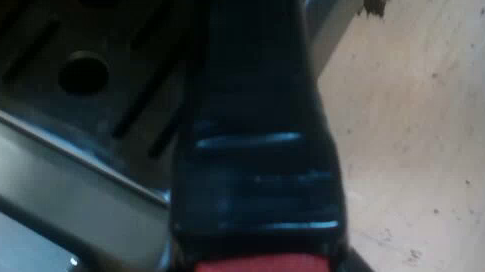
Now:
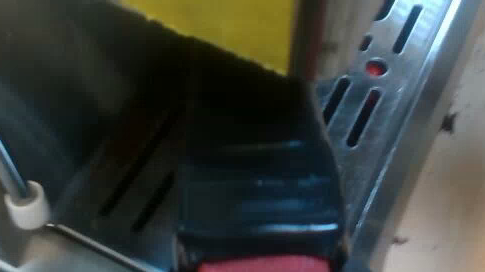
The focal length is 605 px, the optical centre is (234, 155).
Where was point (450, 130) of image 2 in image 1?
[381, 13]
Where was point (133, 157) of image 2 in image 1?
[13, 6]
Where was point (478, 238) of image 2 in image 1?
[395, 123]
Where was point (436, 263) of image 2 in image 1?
[349, 146]
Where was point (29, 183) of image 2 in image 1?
out of view
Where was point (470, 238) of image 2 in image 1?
[387, 122]
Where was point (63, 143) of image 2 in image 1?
out of view
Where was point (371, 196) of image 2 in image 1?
hidden
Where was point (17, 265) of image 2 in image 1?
out of view
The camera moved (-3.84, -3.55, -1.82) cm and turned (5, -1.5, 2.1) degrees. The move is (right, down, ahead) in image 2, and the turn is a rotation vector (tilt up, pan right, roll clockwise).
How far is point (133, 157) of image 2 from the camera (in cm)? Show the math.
Same point in image 1: (13, 6)
Lens distortion: small
Corrected for the turn = (13, 6) rotated by (-5, 1.5, -2.1) degrees = (30, 70)
Disparity in x = 30 - 133 = -103 px
Pixels from centre = 30 - 234 = -204 px
Depth = (focal length * move right - pixels from centre * move ahead) / disparity = (605 * (-3.84) - (-204) * (-1.82)) / (-103) = (-2323.2 - 371.28) / (-103) = -2694.48 / (-103) = 26.2 cm
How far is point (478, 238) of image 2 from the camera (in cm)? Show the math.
Same point in image 1: (395, 123)
Lens distortion: small
Corrected for the turn = (395, 123) rotated by (-5, 1.5, -2.1) degrees = (412, 170)
Disparity in y = 170 - 238 = -68 px
Pixels from centre = 170 - 155 = 15 px
Depth = (focal length * move down - pixels from centre * move ahead) / disparity = (605 * (-3.55) - 15 * (-1.82)) / (-68) = (-2147.75 - (-27.3)) / (-68) = -2120.45 / (-68) = 31.2 cm
